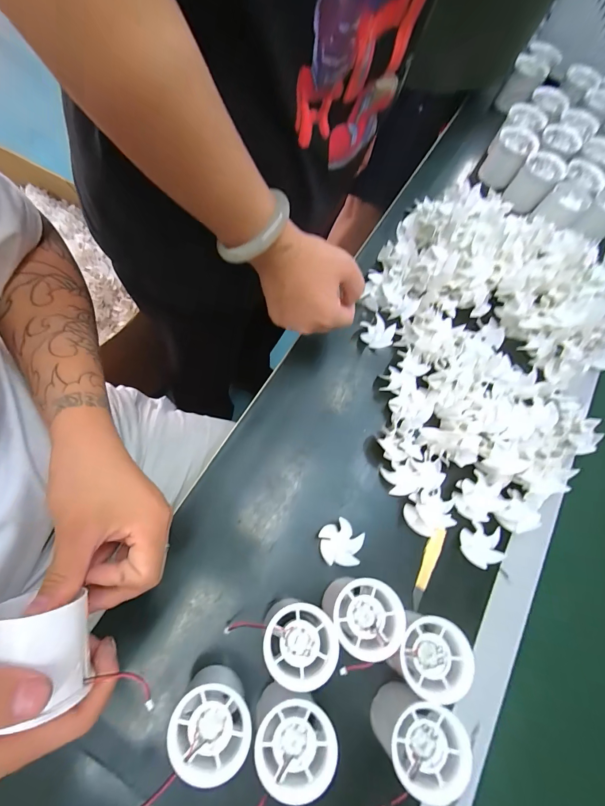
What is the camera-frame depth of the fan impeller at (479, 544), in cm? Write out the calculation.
Opposite edges: (481, 524), (481, 569)
Real size parallel to the image plane ~ 4.5 cm
Apparent size = 569 - 524 = 45 px
Focal length ~ 340 px
Depth = focal length * real size / apparent size = 340 * 4.5 / 45 = 34.0 cm
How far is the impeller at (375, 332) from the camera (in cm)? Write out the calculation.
Opposite edges: (360, 332), (395, 332)
Real size parallel to the image plane ~ 4.4 cm
Apparent size = 395 - 360 = 35 px
Depth = focal length * real size / apparent size = 340 * 4.4 / 35 = 42.7 cm
